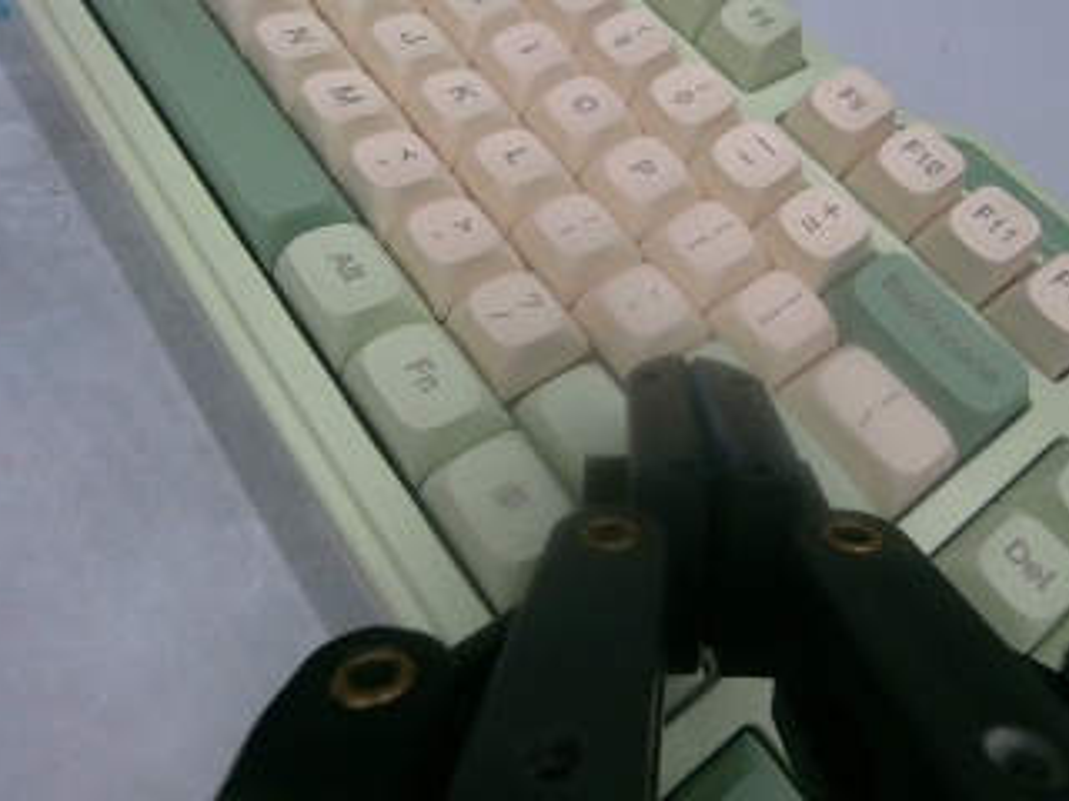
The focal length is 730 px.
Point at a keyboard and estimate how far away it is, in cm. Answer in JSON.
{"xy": [482, 198], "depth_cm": 13.1}
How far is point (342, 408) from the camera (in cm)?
11.2
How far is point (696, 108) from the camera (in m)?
0.14
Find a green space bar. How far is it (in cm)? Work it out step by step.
Location: (265, 178)
Edges: (180, 138), (258, 86)
Size in pixels = √((258 − 180)² + (138 − 86)²) = 94 px
Physical size ≈ 1.7 cm
Depth = focal length × physical size ÷ size in pixels = 730 × 1.7 ÷ 94 = 13.2 cm
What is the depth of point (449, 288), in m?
0.12
